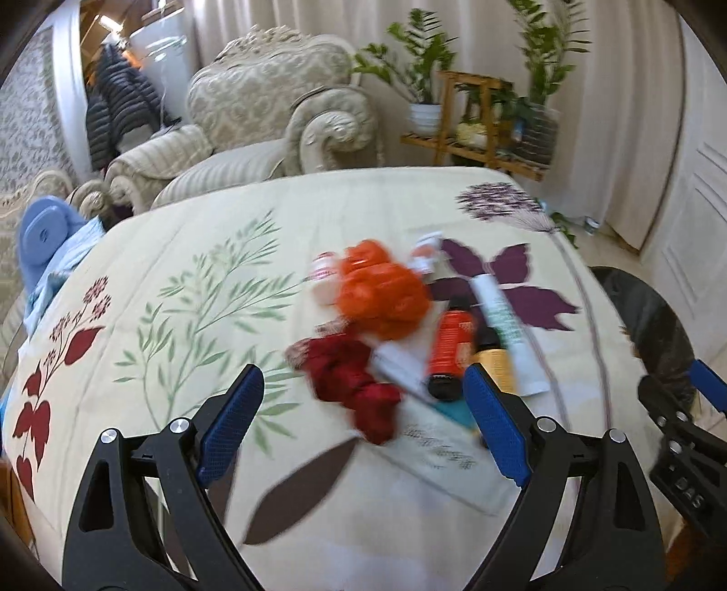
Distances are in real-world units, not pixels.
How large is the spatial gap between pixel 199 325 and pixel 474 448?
212mm

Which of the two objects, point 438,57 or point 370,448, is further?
point 438,57

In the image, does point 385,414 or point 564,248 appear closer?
point 385,414

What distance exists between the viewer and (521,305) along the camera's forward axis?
0.185m

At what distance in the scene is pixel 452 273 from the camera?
0.714 ft

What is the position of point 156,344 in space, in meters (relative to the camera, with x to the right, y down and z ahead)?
(-0.175, 0.043, 0.186)

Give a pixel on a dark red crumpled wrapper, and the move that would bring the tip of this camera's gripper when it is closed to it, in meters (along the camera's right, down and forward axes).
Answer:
[354, 383], offset (-0.005, 0.009, 0.002)

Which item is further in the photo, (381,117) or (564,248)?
(381,117)

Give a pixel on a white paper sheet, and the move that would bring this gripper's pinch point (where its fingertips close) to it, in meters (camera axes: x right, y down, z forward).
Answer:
(444, 458), offset (0.040, 0.047, -0.014)

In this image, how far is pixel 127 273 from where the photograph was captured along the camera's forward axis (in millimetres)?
266

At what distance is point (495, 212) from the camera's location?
10.98 inches

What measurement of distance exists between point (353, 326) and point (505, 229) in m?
0.188

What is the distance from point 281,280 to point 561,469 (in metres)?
0.224

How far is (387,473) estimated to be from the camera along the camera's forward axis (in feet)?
0.397

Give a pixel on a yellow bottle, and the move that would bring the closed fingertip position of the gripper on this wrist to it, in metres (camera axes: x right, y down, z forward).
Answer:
[494, 364], offset (0.069, 0.002, 0.002)

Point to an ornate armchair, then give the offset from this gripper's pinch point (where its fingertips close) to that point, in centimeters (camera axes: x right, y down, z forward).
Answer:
[272, 112], offset (-49.0, -100.2, 108.7)

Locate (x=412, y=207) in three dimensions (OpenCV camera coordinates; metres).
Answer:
(0.053, -0.094, 0.294)

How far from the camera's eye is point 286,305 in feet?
0.680

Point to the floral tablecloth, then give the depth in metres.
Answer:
[191, 281], 0.240 metres

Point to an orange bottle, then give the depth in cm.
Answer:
(450, 346), 14.0 cm

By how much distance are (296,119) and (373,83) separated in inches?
31.07

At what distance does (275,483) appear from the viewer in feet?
0.389

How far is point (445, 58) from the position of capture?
76.8 cm
